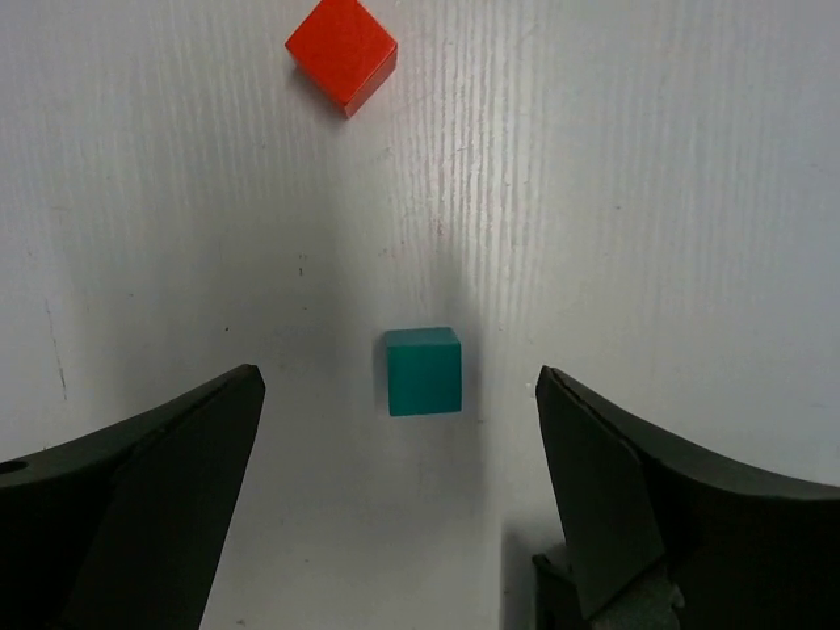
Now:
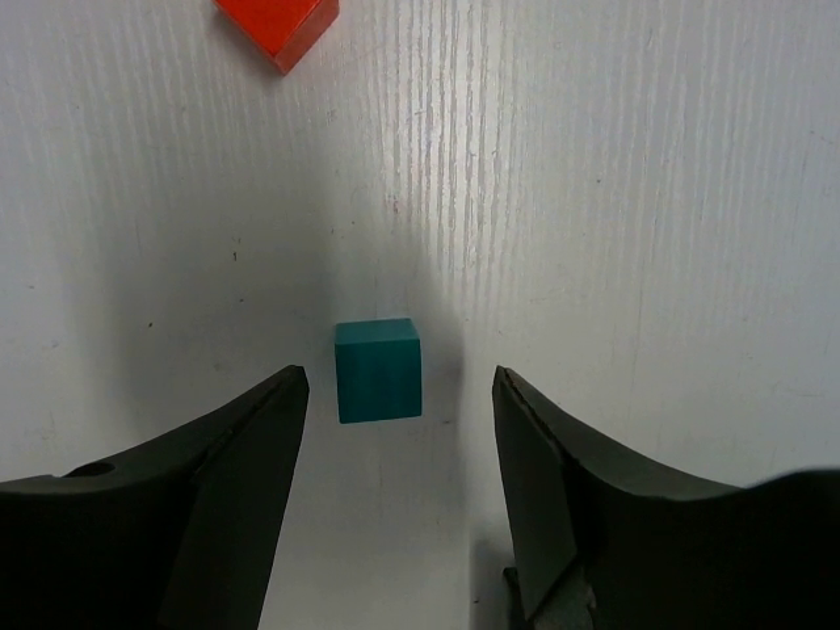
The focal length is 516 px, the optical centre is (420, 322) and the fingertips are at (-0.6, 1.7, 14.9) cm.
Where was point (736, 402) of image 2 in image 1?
[749, 407]
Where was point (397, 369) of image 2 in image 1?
[440, 370]
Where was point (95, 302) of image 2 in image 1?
[181, 308]
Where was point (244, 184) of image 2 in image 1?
[311, 209]
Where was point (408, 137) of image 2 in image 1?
[452, 169]
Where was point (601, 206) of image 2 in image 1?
[621, 230]
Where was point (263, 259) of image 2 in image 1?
[324, 273]
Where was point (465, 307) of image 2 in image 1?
[499, 318]
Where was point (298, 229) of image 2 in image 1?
[355, 248]
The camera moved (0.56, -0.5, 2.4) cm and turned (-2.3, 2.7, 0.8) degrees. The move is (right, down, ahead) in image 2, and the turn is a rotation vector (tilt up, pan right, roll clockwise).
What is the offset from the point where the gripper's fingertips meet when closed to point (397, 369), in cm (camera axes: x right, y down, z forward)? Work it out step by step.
Match in image 1: (440, 370)
Lens distortion: small
Without the rotation = (440, 370) rotated by (2.3, -2.7, -0.8) degrees = (416, 349)
Shift in y = 349 - 369 = -20 px
Pixels from centre = 349 - 322 = 27 px
Depth = (focal length * move down - pixels from centre * move ahead) / shift = (516 * (-0.5) - 27 * 2.4) / (-20) = (-258 - 64.8) / (-20) = -322.8 / (-20) = 16.1 cm
Right of the camera = (x - centre x) * depth / focal length = (397 - 420) * 16.1 / 516 = -0.7 cm
Down from the camera = (y - centre y) * depth / focal length = (369 - 322) * 16.1 / 516 = 1.5 cm
Offset = (right, down, depth) - fingertips = (-0.7, 1.5, 16.1) - (-0.6, 1.7, 14.9) = (-0.1, -0.2, 1.2) cm
If I closed now, would that point be between the fingertips? maybe
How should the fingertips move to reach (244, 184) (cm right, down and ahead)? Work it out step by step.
Match in image 1: (311, 209)
Lens distortion: small
Without the rotation = (311, 209) rotated by (2.3, -2.7, -0.8) degrees = (282, 187)
Shift in x = 282 - 244 = 38 px
Pixels from centre = 282 - 420 = -138 px
Depth = (focal length * move right - pixels from centre * move ahead) / shift = (516 * 0.56 - (-138) * 2.4) / 38 = (288.96 - (-331.2)) / 38 = 620.16 / 38 = 16.3 cm
Right of the camera = (x - centre x) * depth / focal length = (244 - 420) * 16.3 / 516 = -5.6 cm
Down from the camera = (y - centre y) * depth / focal length = (184 - 322) * 16.3 / 516 = -4.4 cm
Offset = (right, down, depth) - fingertips = (-5.6, -4.4, 16.3) - (-0.6, 1.7, 14.9) = (-5.0, -6.1, 1.4) cm
If I closed now, would that point be between the fingertips? no
